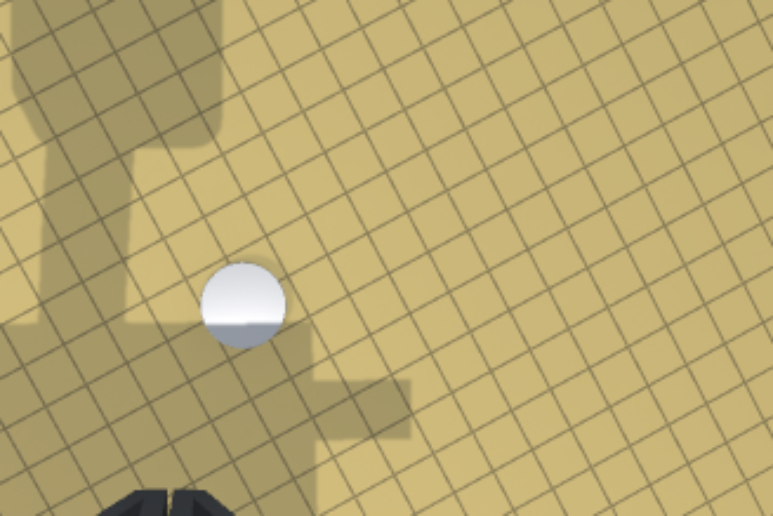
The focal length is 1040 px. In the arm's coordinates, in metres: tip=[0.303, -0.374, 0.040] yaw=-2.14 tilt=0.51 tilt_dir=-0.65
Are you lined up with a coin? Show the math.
Coin: at (243, 305)
Going straight down, the gripper lands at: (186, 432)
Offset right in the image ≈ 0.014 m
Offset up in the image ≈ 0.030 m
Image right, in the arm's axes = (cos(yaw), sin(yaw)) = (cos(-2.14), sin(-2.14)) = (-0.539, -0.842)
Image up, in the arm's axes = (-sin(yaw), cos(yaw)) = (0.842, -0.539)
Move = offset right * image right + offset up * image up = 0.014 * (-0.539, -0.842) + 0.030 * (0.842, -0.539) = (0.018, -0.028) m
Goal = tip + move = (0.303, -0.374) + (0.018, -0.028) = (0.321, -0.402) m
Distance to move = sqrt(0.018^2 + (-0.028)^2) = 0.033 m
Lined up (within 0.02 m)? 0.033 >= 0.02, so no
